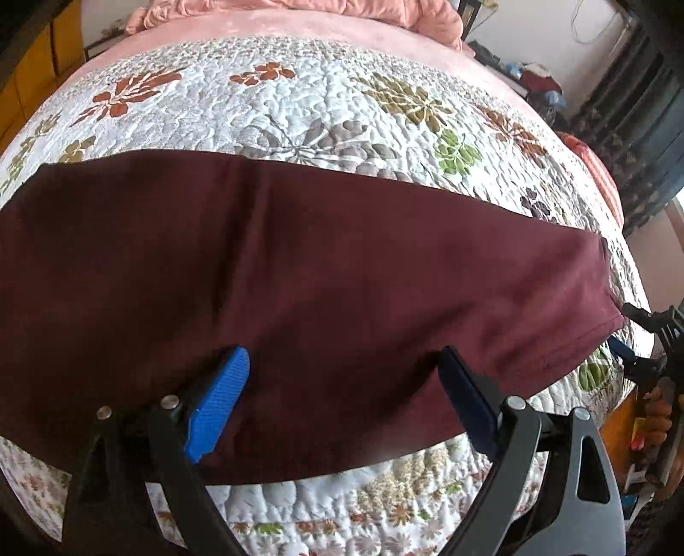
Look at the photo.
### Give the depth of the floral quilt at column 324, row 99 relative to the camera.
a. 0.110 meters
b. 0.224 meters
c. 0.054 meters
b. 0.224 meters

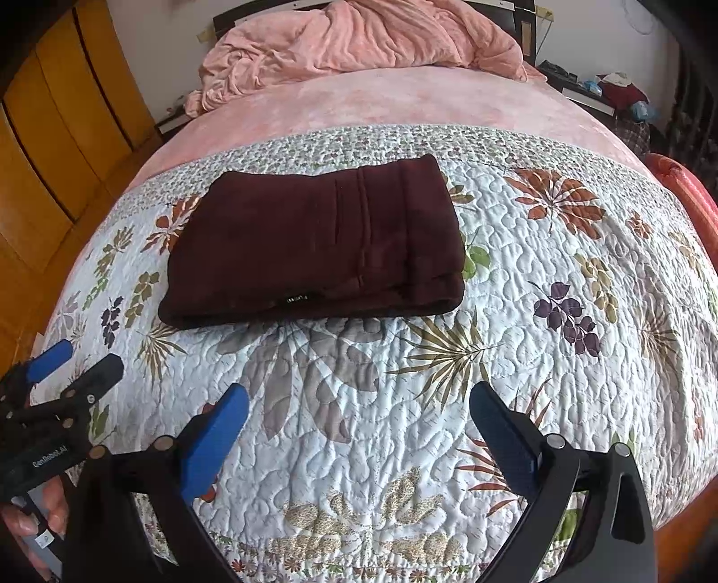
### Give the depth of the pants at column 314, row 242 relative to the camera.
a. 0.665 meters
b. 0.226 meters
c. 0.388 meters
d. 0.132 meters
b. 0.226 meters

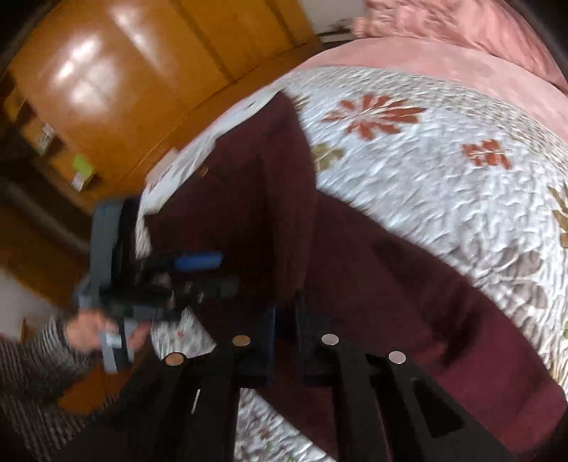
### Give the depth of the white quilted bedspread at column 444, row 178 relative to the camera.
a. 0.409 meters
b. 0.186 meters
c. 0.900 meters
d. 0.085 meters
b. 0.186 meters

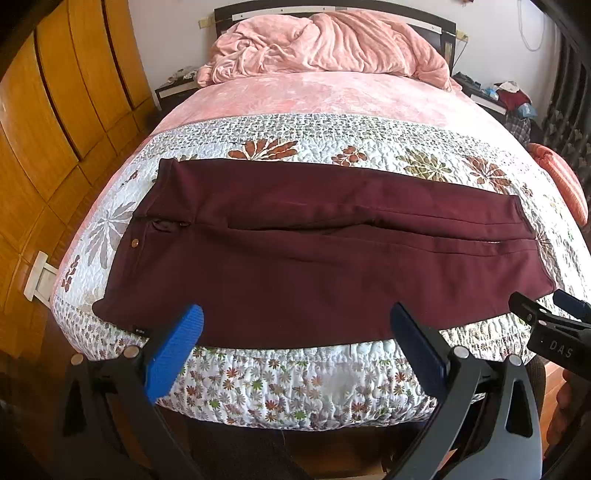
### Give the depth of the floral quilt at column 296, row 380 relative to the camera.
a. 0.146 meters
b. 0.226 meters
b. 0.226 meters

